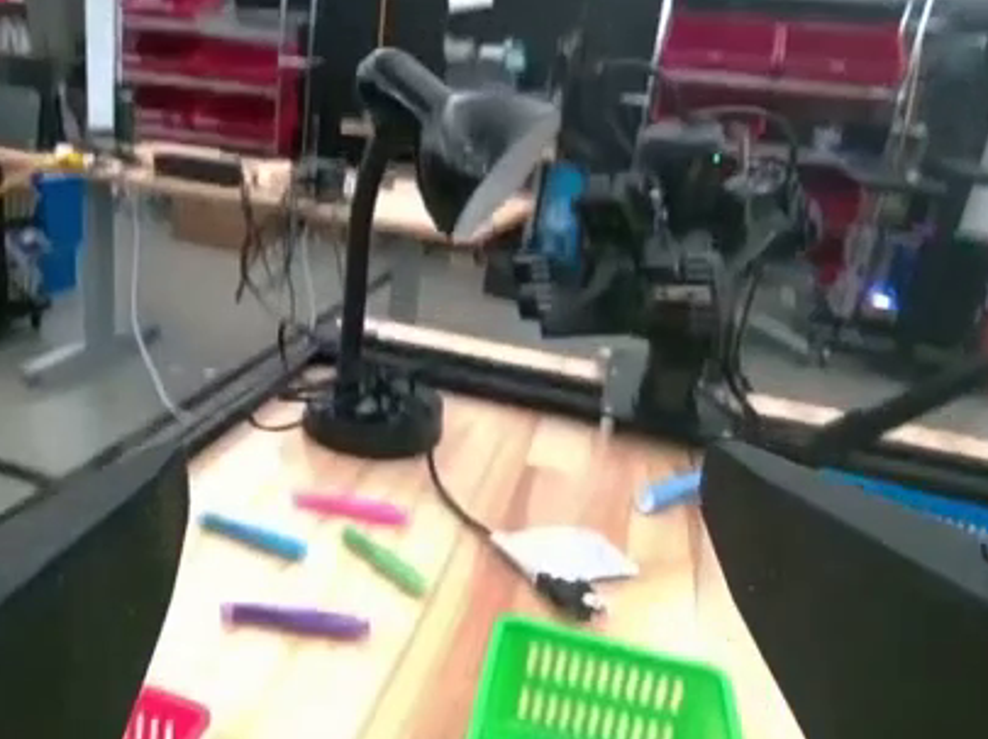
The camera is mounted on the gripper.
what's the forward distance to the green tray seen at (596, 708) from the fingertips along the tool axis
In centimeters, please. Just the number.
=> 21.5
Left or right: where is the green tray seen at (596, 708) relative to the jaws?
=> right
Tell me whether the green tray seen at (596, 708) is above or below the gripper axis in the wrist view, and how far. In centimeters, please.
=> 25.3 down
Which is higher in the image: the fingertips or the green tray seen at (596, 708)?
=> the fingertips
